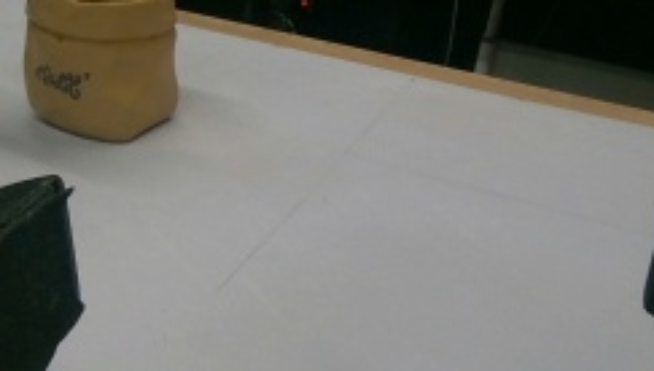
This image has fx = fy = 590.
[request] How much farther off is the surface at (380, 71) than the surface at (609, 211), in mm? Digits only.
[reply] 155
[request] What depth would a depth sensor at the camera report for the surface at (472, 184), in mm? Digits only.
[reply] 316
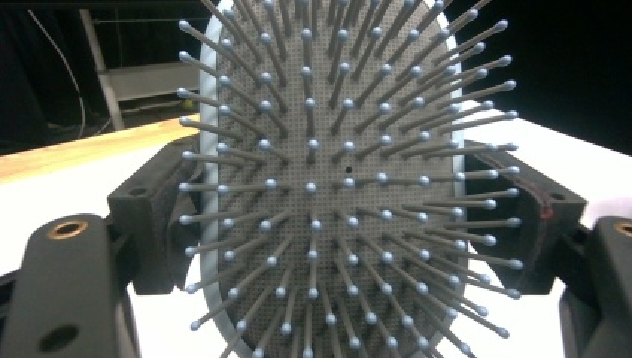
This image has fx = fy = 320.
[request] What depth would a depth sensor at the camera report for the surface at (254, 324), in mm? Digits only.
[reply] 85
